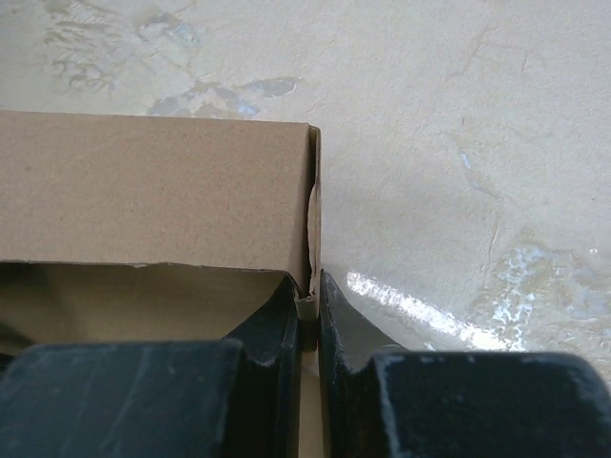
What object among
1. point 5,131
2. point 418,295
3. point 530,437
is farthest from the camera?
point 418,295

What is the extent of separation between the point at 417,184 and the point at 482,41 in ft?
0.315

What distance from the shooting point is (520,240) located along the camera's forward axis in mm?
181

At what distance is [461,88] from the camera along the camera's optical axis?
20.6cm

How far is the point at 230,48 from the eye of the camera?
23.4 cm

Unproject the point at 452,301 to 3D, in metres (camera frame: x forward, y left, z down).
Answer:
(0.178, -0.067, 0.032)

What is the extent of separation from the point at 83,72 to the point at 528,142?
274mm

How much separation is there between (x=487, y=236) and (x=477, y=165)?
0.038 m

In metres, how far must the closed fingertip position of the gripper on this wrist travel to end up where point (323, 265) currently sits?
0.042

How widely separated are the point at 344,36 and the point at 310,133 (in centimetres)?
15.2

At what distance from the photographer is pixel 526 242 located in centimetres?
18.1

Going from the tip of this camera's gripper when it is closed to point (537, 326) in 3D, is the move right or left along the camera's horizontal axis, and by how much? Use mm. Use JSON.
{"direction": "right", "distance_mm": 104}

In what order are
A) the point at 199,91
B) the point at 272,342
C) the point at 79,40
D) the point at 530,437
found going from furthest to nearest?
1. the point at 79,40
2. the point at 199,91
3. the point at 272,342
4. the point at 530,437

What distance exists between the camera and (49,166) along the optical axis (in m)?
0.098

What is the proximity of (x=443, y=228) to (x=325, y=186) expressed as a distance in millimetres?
65

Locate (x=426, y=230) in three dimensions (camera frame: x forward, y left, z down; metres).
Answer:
(0.189, -0.057, -0.002)

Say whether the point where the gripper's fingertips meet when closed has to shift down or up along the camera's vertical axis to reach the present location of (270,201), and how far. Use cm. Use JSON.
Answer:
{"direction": "up", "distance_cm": 2.6}

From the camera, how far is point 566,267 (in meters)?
0.175

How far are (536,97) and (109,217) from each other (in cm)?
21.3

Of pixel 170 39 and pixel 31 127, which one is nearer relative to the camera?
pixel 31 127

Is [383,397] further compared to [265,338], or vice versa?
[265,338]

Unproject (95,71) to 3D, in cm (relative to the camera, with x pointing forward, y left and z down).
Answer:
(24.3, 14.2, -10.7)

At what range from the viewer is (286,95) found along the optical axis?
220mm

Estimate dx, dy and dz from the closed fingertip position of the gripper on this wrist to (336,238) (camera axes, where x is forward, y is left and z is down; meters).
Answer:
(0.044, -0.013, -0.016)

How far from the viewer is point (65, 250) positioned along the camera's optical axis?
8.6 centimetres

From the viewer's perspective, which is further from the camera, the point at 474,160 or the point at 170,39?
the point at 170,39

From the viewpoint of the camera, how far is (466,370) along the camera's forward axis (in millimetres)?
32
